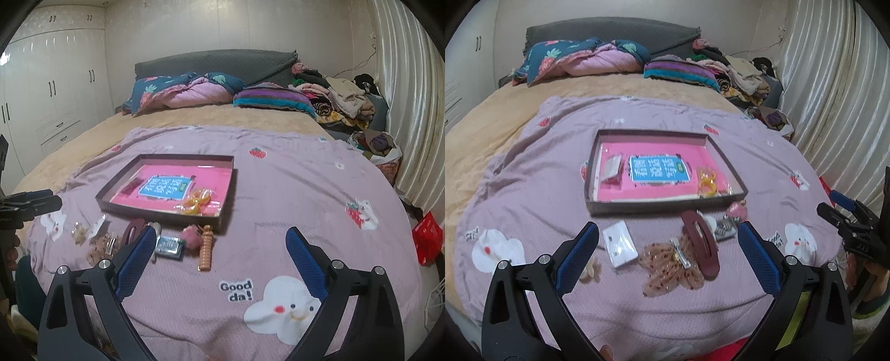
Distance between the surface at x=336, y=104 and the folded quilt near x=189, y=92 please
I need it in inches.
I'd say 55.0 inches.

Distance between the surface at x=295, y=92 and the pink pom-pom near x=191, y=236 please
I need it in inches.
I'd say 51.8 inches.

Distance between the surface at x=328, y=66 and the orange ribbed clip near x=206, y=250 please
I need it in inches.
I'd say 96.9 inches.

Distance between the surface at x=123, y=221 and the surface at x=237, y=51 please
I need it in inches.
I'd say 88.4 inches.

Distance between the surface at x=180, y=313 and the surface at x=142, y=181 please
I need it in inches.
I'd say 14.0 inches.

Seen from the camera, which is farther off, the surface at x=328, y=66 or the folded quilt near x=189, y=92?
The surface at x=328, y=66, I'd say.

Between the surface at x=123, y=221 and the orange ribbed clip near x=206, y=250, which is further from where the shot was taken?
Farther: the surface at x=123, y=221

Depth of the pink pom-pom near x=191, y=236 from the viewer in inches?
Depth: 10.0 inches.

